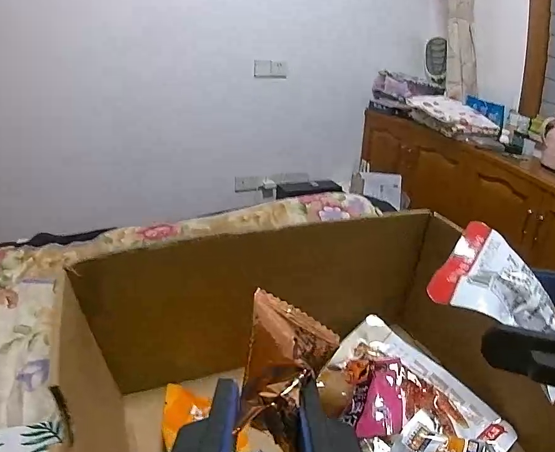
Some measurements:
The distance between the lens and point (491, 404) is 0.26 metres.
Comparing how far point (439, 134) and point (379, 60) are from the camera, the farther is point (379, 60).
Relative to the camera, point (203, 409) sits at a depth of 0.25 metres.
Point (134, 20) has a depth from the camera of 1.37 metres.
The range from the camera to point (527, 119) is 1.42 metres.
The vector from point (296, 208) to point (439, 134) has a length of 0.81 metres.
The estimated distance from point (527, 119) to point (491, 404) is 1.62 metres.
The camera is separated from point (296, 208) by 1.20 metres.
